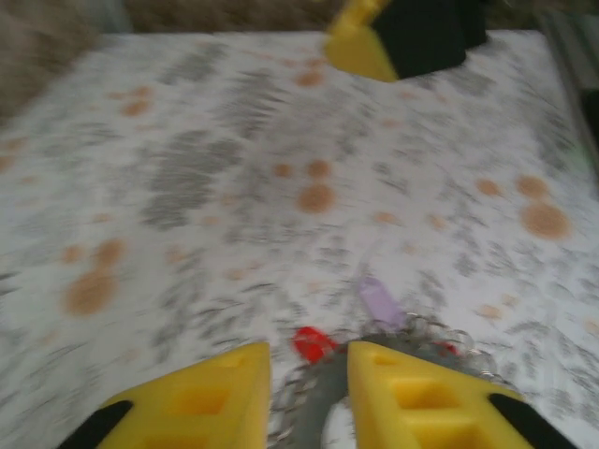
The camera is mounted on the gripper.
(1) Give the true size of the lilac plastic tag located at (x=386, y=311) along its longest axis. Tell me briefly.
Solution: 4.5 centimeters, roughly.
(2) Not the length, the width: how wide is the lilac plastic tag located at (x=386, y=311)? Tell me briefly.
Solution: Looks like 2.0 centimeters.
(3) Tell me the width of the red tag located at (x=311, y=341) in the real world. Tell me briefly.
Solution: About 2.6 centimeters, judging by the image.
